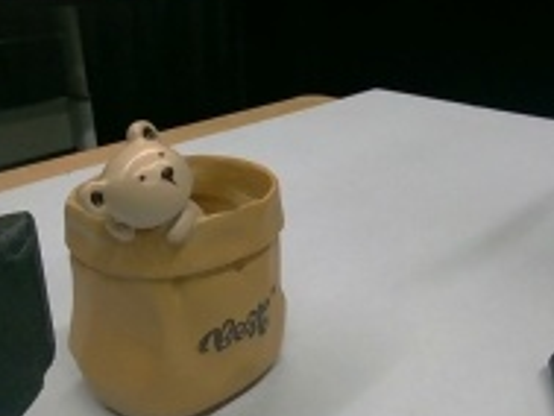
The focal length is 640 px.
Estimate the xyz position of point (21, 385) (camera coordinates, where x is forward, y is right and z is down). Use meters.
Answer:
(0.086, -0.034, 0.024)

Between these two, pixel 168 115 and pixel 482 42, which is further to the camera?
pixel 168 115

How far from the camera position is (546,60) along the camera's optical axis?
1.06 meters

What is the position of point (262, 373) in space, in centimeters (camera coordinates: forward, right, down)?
(24.9, -0.6, 6.6)

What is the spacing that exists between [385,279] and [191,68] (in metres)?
2.50

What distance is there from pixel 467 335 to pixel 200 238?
14.0 centimetres

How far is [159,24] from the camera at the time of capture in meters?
2.55

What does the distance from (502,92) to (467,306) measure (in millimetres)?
930

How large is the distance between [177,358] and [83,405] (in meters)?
0.05

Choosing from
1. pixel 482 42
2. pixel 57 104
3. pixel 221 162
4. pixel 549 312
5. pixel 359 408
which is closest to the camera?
pixel 359 408

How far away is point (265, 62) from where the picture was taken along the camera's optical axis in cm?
164.4

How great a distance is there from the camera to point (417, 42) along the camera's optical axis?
1.28 meters

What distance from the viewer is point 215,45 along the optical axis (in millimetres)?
2768

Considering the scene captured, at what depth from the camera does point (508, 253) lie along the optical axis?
1.165 feet

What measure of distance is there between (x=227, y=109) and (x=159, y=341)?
275.5 cm

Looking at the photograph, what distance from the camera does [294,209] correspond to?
42.2 cm

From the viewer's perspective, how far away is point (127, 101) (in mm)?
2529

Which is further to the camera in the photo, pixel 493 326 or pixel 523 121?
pixel 523 121

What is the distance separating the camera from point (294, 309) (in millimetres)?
305

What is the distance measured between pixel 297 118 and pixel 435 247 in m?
0.30

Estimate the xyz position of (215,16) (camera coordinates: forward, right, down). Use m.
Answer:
(2.728, -0.251, -0.791)

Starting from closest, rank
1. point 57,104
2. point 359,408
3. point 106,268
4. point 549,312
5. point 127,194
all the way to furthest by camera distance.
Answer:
point 127,194
point 106,268
point 359,408
point 549,312
point 57,104
